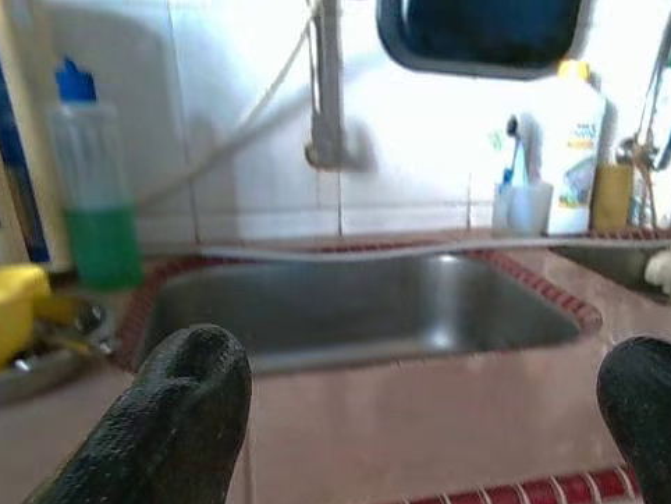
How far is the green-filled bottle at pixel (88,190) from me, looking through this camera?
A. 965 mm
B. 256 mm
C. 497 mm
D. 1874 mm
C
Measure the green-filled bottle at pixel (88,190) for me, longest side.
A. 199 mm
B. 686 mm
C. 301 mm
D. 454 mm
A
